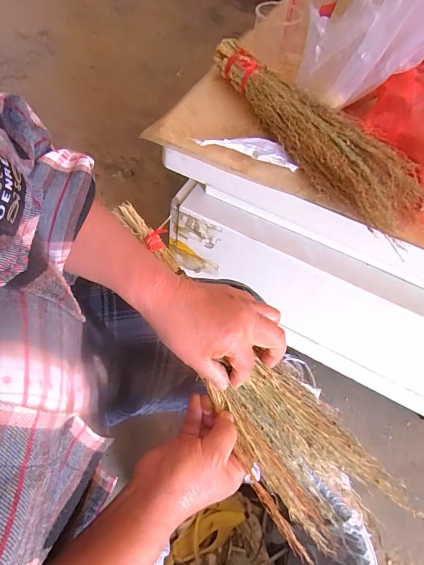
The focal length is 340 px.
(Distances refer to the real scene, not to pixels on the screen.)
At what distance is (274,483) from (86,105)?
4.781 ft

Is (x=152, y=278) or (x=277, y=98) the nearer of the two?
(x=152, y=278)

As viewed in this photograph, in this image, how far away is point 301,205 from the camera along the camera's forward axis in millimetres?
462

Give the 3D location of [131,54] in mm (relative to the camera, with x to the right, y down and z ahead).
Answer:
(-335, -920, 1379)

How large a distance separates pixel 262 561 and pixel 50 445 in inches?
21.19

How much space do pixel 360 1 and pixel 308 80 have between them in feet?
0.27

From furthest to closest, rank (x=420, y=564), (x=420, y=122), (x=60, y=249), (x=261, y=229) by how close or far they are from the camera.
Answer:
(x=420, y=564) → (x=261, y=229) → (x=420, y=122) → (x=60, y=249)

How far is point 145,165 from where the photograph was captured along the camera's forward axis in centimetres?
107.1

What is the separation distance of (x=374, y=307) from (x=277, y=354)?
0.32 meters

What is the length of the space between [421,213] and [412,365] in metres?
0.35

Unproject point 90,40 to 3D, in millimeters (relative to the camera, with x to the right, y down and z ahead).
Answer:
(-540, -1051, 1464)

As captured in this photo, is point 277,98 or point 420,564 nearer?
point 277,98

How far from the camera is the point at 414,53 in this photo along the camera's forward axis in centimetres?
38.7

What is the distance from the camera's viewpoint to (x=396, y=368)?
674mm

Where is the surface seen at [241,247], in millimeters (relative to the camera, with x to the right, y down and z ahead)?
(48, -59, 593)

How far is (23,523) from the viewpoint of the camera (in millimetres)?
145

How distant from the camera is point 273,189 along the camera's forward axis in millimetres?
450

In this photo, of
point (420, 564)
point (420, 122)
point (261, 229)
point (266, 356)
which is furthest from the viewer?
point (420, 564)

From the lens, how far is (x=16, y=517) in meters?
0.14

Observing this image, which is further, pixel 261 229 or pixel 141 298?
pixel 261 229

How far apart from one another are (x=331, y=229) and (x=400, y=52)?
0.20m

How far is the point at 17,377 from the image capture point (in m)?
0.15

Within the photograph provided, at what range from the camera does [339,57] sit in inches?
15.91
